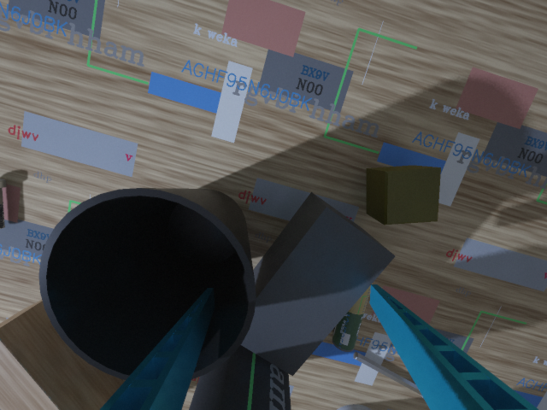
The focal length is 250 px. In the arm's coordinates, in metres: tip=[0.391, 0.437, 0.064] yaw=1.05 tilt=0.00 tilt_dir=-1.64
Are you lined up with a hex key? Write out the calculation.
Hex key: pixel (386, 372)
Where the gripper would land: (291, 293)
Offset right in the image ≈ 0.086 m
Offset up in the image ≈ -0.108 m
Image right, in the arm's axes = (cos(yaw), sin(yaw)) = (cos(1.05), sin(1.05)) = (0.498, 0.867)
Image up, in the arm's axes = (-sin(yaw), cos(yaw)) = (-0.867, 0.498)
Move = offset right × image right + offset up × image up = 0.086 × (0.498, 0.867) + (-0.108) × (-0.867, 0.498) = (0.136, 0.021) m
New position = tip + move = (0.391, 0.437) + (0.136, 0.021) = (0.527, 0.458) m
Distance to move = √(0.136² + 0.021²) = 0.138 m
Lined up (within 0.02 m)? 0.138 ≥ 0.02, so no
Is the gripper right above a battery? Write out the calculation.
Battery: pixel (350, 325)
Where the gripper would land: (291, 293)
Offset right in the image ≈ 0.049 m
Offset up in the image ≈ -0.051 m
Image right, in the arm's axes = (cos(yaw), sin(yaw)) = (cos(1.05), sin(1.05)) = (0.498, 0.867)
Image up, in the arm's axes = (-sin(yaw), cos(yaw)) = (-0.867, 0.498)
Move = offset right × image right + offset up × image up = 0.049 × (0.498, 0.867) + (-0.051) × (-0.867, 0.498) = (0.069, 0.017) m
New position = tip + move = (0.391, 0.437) + (0.069, 0.017) = (0.460, 0.454) m
Distance to move = √(0.069² + 0.017²) = 0.071 m
Lined up (within 0.02 m)? 0.071 ≥ 0.02, so no
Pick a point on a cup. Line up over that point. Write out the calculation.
Cup: pixel (148, 274)
Where the gripper would land: (291, 293)
Offset right in the image ≈ -0.092 m
Offset up in the image ≈ 0.006 m
Image right, in the arm's axes = (cos(yaw), sin(yaw)) = (cos(1.05), sin(1.05)) = (0.498, 0.867)
Image up, in the arm's axes = (-sin(yaw), cos(yaw)) = (-0.867, 0.498)
Move = offset right × image right + offset up × image up = -0.092 × (0.498, 0.867) + 0.006 × (-0.867, 0.498) = (-0.051, -0.077) m
New position = tip + move = (0.391, 0.437) + (-0.051, -0.077) = (0.340, 0.360) m
Distance to move = √((-0.051)² + (-0.077)²) = 0.092 m
Lined up before the move (within 0.02 m)? 0.092 ≥ 0.02, so no
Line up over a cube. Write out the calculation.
Cube: pixel (402, 194)
Where the gripper would land: (291, 293)
Offset right in the image ≈ 0.072 m
Offset up in the image ≈ 0.055 m
Image right, in the arm's axes = (cos(yaw), sin(yaw)) = (cos(1.05), sin(1.05)) = (0.498, 0.867)
Image up, in the arm's axes = (-sin(yaw), cos(yaw)) = (-0.867, 0.498)
Move = offset right × image right + offset up × image up = 0.072 × (0.498, 0.867) + 0.055 × (-0.867, 0.498) = (-0.012, 0.090) m
New position = tip + move = (0.391, 0.437) + (-0.012, 0.090) = (0.379, 0.527) m
Distance to move = √((-0.012)² + 0.090²) = 0.091 m
Lined up before the move (within 0.02 m)? 0.091 ≥ 0.02, so no
